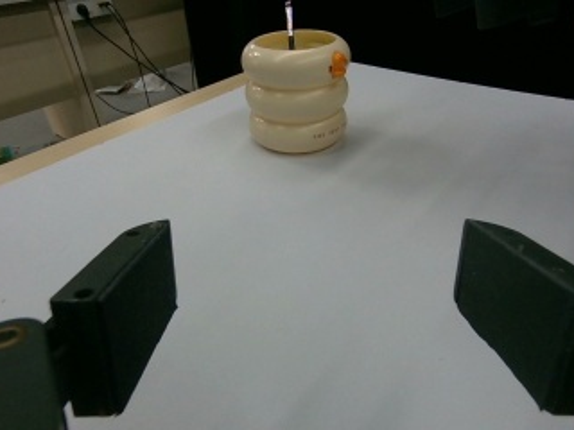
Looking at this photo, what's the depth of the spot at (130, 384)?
around 0.074 m
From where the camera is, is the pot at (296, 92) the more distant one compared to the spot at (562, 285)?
yes
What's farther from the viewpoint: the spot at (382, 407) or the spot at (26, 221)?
the spot at (26, 221)
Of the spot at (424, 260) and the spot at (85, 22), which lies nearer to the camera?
the spot at (424, 260)
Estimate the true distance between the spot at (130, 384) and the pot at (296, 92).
around 0.313 m
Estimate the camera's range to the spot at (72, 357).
around 0.067 m
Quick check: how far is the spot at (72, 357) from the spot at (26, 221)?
around 0.311 m
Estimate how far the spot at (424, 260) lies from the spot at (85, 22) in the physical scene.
around 1.618 m
